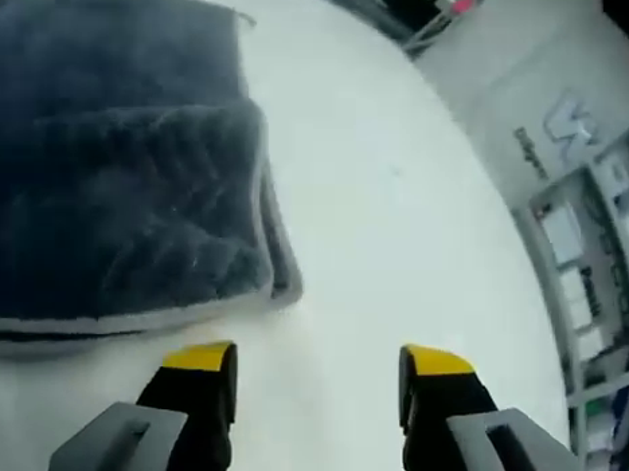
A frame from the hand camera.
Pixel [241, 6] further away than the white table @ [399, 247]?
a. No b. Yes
b

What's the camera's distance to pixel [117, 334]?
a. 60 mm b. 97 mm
b

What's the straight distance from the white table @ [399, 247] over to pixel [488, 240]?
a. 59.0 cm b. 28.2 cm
b

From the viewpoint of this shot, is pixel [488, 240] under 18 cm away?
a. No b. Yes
a

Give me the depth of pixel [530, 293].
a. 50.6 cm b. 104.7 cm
a

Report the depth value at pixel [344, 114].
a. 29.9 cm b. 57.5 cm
a

